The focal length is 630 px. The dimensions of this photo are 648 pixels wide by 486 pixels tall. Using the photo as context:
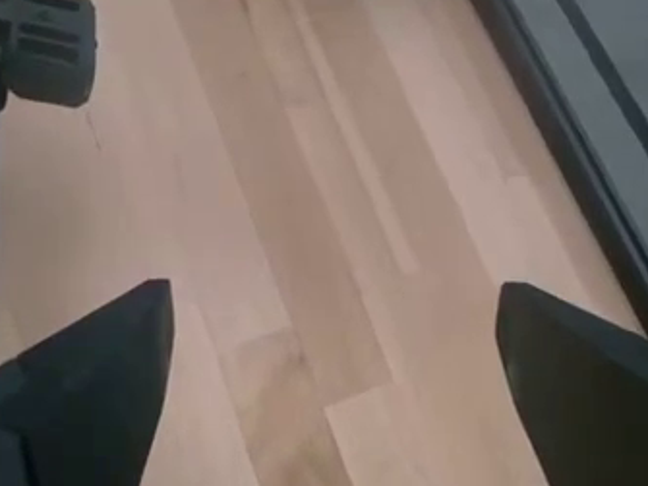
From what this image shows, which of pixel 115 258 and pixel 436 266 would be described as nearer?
pixel 115 258

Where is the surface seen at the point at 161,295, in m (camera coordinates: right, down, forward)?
(-0.025, 0.008, 0.096)

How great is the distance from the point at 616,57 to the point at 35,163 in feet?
6.271

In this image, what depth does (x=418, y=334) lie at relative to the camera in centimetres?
40.1

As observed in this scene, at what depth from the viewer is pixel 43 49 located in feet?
0.790

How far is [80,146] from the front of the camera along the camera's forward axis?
363mm

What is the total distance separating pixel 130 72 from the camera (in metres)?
0.387

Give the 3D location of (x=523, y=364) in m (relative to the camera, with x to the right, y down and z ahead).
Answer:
(0.031, 0.019, 0.102)

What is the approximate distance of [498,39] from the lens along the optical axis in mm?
486

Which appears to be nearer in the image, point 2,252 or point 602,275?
point 2,252

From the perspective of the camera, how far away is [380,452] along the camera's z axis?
36.7 cm

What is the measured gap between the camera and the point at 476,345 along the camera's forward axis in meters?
0.412

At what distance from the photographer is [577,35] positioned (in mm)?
1846

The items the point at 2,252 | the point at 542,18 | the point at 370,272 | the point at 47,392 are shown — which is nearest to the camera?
the point at 47,392

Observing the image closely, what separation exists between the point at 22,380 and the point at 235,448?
0.290 meters

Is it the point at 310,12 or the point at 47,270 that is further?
the point at 310,12

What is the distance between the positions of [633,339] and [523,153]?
16.53 inches

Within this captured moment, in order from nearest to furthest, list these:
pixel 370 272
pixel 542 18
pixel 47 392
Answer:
pixel 47 392, pixel 370 272, pixel 542 18

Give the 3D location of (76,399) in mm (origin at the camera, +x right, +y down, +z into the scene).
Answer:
(-27, 17, 66)

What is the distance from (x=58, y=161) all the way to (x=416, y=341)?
9.59 inches

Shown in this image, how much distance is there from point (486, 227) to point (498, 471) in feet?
0.523

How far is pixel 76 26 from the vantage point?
253mm

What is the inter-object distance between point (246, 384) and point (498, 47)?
1.063 ft
